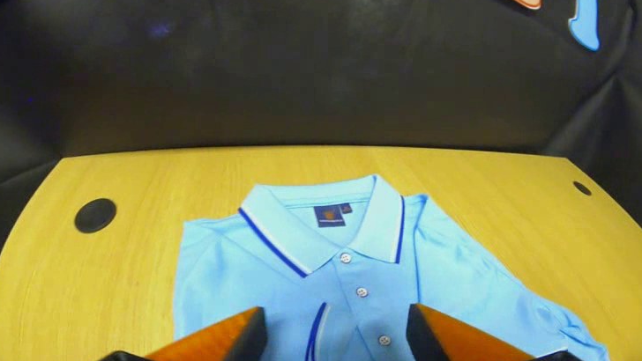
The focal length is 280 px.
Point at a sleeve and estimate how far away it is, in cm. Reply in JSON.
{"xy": [469, 288], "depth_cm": 19.9}
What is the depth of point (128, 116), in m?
0.242
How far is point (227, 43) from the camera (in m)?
0.226
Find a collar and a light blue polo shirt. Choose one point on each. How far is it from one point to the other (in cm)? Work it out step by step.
Collar: at (304, 248), depth: about 20.4 cm
Light blue polo shirt: at (339, 251), depth: about 20.9 cm
Gap across the image: about 2.6 cm
Depth gap = 20.9 - 20.4 = 0.5 cm
Straight-line distance = sqrt(gap across the image^2 + depth gap^2) = sqrt(2.6^2 + 0.5^2) = 2.6 cm
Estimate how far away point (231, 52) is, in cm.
23.4
